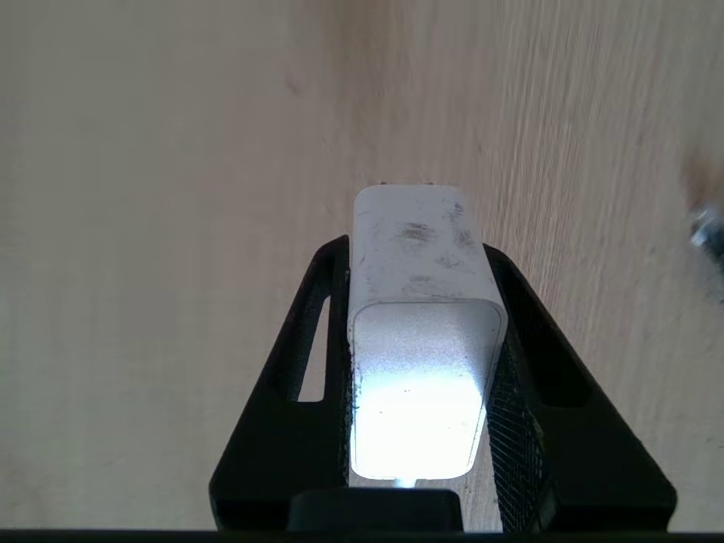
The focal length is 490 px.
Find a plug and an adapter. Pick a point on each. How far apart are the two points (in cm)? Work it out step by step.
Plug: at (713, 229), depth ≈ 18.9 cm
Adapter: at (424, 302), depth ≈ 8.8 cm
Gap in the image plane ≈ 12.7 cm
Depth gap = 18.9 - 8.8 = 10.1 cm
Straight-line distance = sqrt(gap in the image plane^2 + depth gap^2) = sqrt(12.7^2 + 10.1^2) = 16.2 cm
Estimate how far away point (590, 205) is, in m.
0.19
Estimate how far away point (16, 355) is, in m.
0.20
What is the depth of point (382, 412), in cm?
10.1
